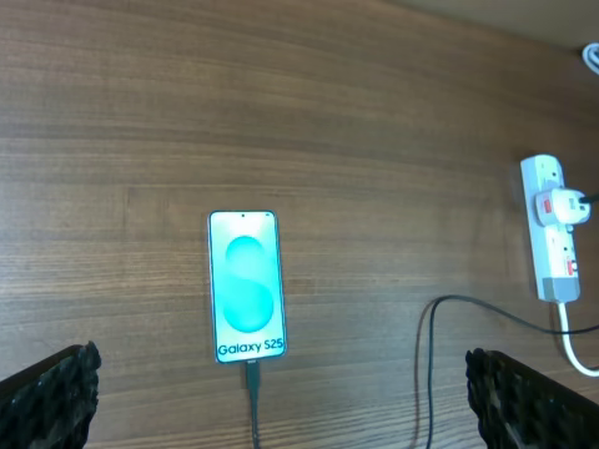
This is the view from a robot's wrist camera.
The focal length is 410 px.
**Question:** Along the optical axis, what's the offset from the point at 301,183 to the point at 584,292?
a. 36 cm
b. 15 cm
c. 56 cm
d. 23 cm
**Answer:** b

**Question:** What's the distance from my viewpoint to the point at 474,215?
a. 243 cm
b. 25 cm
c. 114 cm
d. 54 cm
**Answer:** d

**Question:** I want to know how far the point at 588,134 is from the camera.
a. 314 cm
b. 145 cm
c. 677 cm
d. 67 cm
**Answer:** d

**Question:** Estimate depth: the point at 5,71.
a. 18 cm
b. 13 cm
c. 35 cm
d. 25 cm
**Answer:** c

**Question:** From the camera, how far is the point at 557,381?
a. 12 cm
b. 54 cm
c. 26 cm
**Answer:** b

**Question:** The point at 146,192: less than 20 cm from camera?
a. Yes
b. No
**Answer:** b

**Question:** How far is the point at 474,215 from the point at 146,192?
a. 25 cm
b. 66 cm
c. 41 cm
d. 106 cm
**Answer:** c

